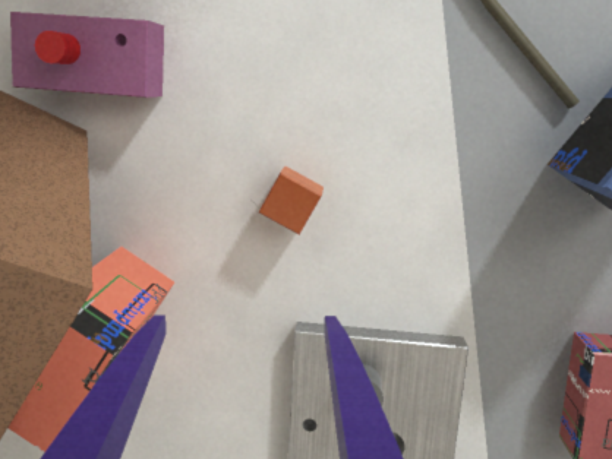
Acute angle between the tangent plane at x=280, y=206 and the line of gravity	90 deg
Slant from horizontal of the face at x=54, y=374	0 deg
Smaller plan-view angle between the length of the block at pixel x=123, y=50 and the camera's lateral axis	5 deg
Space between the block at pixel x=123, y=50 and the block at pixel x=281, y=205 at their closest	6.7 cm
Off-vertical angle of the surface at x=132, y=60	90 deg
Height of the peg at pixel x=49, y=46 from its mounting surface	1.4 cm
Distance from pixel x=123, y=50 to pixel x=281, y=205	9.6 cm
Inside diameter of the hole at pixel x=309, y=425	0.7 cm
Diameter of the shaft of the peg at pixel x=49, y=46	1.3 cm
